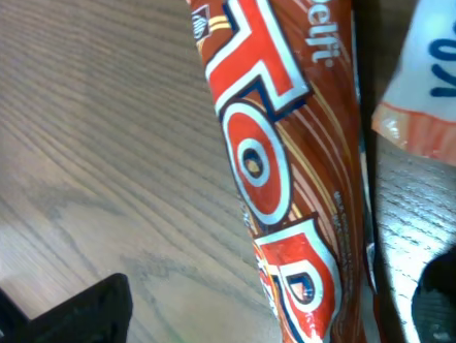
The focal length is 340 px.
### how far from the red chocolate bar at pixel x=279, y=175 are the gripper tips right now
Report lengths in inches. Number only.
1.6

